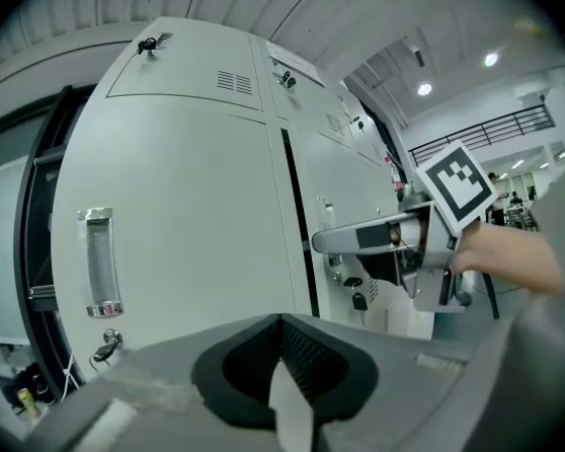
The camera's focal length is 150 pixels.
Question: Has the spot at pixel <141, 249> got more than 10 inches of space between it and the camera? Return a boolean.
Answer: false

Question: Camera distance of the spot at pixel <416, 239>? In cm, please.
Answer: 11.1 centimetres

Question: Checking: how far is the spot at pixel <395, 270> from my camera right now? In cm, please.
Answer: 16.5 centimetres

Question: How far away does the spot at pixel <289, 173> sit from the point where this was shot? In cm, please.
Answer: 24.0 centimetres

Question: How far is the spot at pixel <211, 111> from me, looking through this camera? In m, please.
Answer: 0.184 metres

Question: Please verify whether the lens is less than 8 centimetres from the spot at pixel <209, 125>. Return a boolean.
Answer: false

